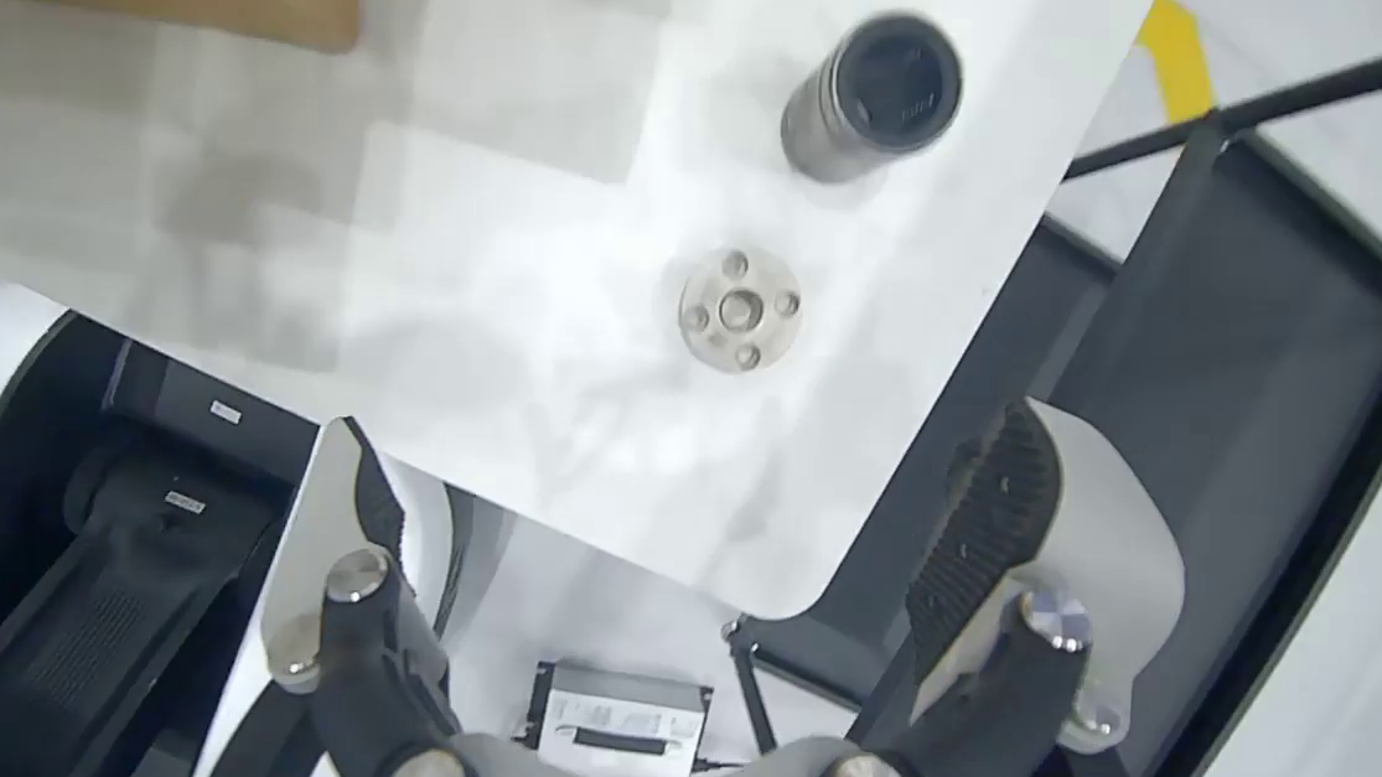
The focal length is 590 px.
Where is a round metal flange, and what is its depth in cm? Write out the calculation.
Location: (740, 307)
Endpoints: (741, 249), (741, 372)
Span in the image = 372 - 249 = 123 px
Physical span ≈ 5.8 cm
Distance = focal length * physical span / span in the image = 590 * 5.8 / 123 = 27.8 cm
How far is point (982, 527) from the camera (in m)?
0.09
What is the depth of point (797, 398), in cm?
30.2
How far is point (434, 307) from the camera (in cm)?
28.5
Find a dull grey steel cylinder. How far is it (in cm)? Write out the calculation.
Location: (889, 86)
Endpoints: (827, 58), (919, 150)
Span in the image = sqrt((919 - 827)^2 + (150 - 58)^2) = 130 px
Physical span ≈ 4.7 cm
Distance = focal length * physical span / span in the image = 590 * 4.7 / 130 = 21.3 cm
